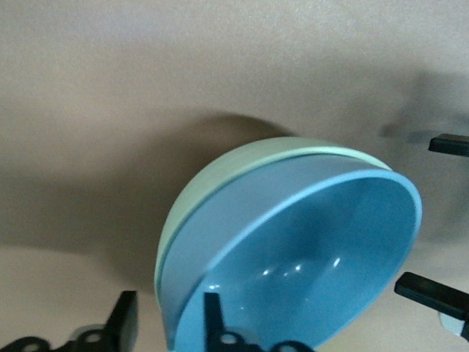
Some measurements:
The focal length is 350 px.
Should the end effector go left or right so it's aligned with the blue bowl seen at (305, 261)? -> Right, judging by the image.
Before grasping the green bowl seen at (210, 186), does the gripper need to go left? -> No.
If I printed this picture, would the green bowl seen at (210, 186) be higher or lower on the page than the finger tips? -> The green bowl seen at (210, 186) is higher in the picture.
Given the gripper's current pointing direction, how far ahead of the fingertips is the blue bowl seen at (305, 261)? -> Approx. 2.2 in.
